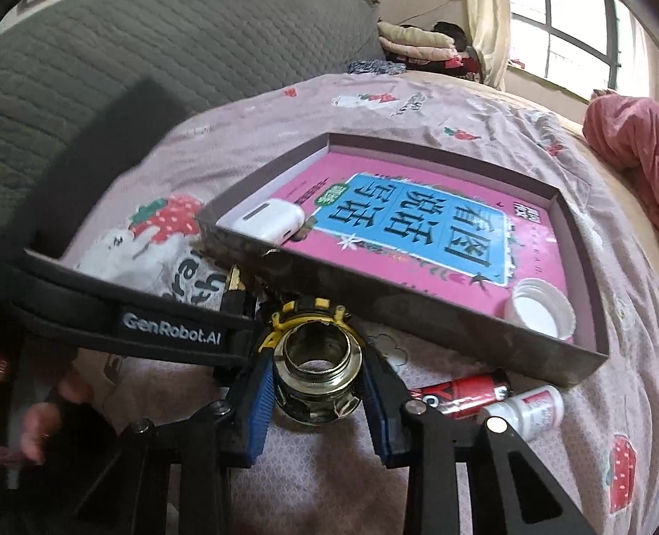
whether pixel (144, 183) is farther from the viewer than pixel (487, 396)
Yes.

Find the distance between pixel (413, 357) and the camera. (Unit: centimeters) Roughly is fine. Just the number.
15

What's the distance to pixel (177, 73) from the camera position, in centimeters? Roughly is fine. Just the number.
51

